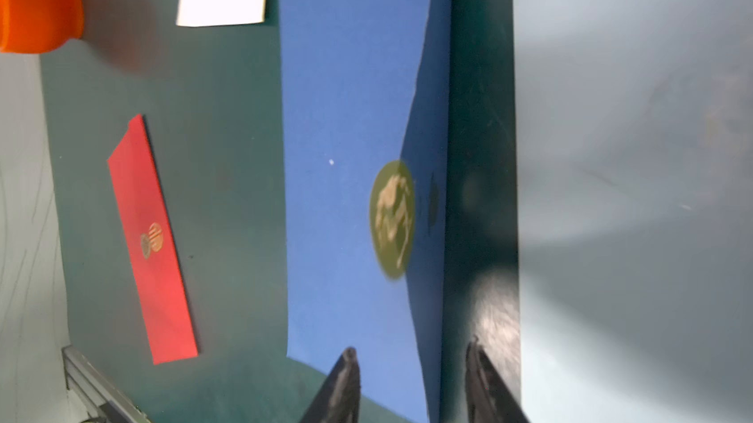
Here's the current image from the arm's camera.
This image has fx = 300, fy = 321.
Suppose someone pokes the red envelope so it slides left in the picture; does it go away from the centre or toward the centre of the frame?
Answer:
Away from the centre
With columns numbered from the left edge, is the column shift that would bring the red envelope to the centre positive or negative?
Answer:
Positive
